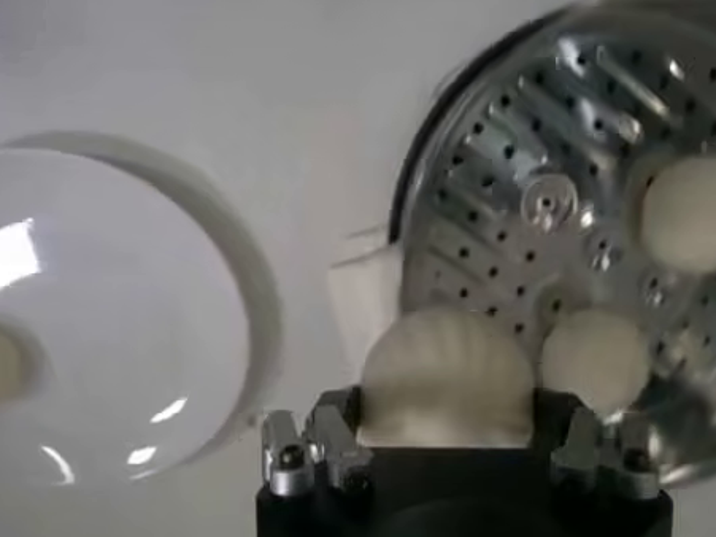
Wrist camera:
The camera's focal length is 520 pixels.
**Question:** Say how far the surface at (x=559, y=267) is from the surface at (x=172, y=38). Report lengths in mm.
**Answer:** 352 mm

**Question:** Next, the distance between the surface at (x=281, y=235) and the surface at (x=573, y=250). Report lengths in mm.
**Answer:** 261 mm

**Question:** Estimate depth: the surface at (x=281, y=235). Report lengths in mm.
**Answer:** 487 mm

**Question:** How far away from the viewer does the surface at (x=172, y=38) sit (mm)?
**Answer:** 438 mm

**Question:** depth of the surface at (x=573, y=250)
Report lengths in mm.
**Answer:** 340 mm

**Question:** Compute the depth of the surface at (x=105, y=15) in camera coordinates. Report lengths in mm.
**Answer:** 433 mm

